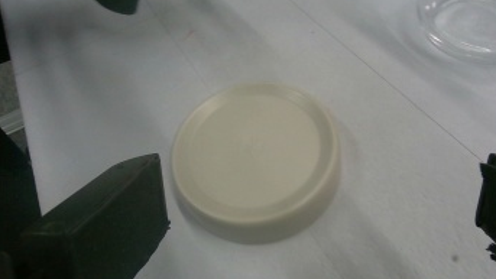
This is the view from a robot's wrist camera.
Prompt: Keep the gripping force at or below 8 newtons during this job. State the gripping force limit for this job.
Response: 8 newtons

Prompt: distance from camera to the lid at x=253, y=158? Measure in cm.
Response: 14.7

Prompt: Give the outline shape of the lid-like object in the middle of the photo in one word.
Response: Round

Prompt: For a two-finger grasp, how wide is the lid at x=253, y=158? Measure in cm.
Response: 7.8

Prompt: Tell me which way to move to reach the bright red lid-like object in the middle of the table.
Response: The lid-like object in the middle is cream, not bright red.

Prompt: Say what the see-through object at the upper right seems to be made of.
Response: It seems to be made of glass or clear plastic.

